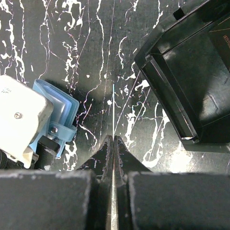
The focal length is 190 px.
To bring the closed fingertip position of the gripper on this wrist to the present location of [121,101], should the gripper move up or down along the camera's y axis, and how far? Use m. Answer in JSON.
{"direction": "up", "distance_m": 0.039}

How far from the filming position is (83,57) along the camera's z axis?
266mm

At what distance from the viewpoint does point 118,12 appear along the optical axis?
236 mm

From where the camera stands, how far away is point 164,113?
23.8 centimetres

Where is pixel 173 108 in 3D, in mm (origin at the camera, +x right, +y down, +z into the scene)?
(61, -7, 196)

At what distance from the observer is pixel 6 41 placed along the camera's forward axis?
311 mm

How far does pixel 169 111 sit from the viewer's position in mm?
202

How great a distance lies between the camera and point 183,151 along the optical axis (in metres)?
0.24

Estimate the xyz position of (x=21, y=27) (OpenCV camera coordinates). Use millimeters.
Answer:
(-147, -138, 295)

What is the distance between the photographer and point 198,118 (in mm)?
223

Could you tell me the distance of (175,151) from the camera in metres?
0.24

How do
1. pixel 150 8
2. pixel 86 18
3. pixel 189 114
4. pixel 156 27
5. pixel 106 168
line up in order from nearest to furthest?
pixel 106 168
pixel 156 27
pixel 189 114
pixel 150 8
pixel 86 18

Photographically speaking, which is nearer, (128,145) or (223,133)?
(223,133)

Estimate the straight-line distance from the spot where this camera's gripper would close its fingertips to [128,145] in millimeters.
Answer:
119

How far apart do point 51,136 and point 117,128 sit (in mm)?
93

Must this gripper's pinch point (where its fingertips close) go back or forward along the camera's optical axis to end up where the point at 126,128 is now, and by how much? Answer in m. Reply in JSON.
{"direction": "forward", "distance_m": 0.112}

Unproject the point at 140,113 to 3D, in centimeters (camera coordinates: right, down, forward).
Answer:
(3.3, -0.2, 25.0)

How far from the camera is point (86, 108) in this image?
0.28 meters

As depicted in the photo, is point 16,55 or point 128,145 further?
point 16,55

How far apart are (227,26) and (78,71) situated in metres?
0.19

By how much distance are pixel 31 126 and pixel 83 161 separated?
159mm

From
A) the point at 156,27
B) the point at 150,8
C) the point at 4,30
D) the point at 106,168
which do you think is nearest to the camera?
the point at 106,168

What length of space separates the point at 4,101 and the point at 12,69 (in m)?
0.21

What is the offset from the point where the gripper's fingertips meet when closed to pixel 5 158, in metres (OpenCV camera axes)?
(-0.100, 0.019, 0.022)

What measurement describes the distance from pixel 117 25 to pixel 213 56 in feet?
0.40

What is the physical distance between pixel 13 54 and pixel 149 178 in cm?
34.6

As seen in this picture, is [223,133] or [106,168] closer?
[106,168]
